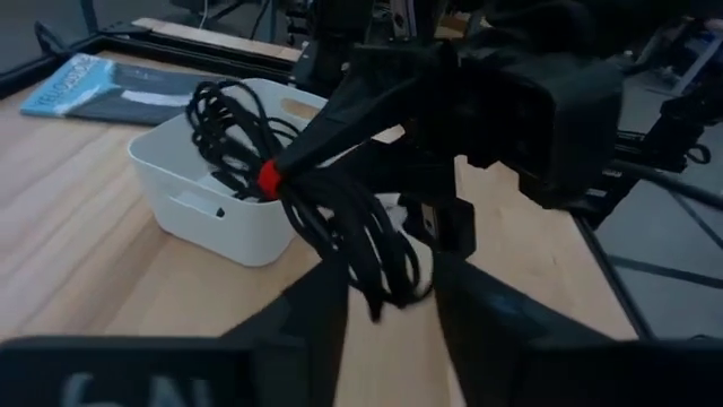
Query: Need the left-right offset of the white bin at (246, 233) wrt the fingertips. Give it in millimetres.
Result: 105 millimetres left, roughly.
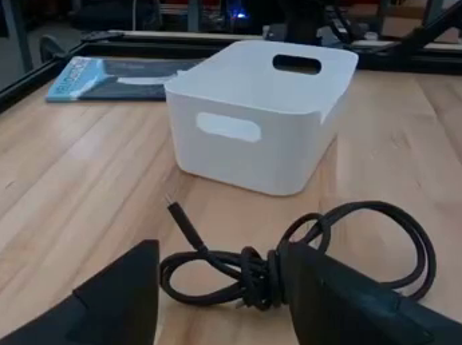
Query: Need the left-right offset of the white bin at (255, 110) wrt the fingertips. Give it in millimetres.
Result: 41 millimetres right, roughly.
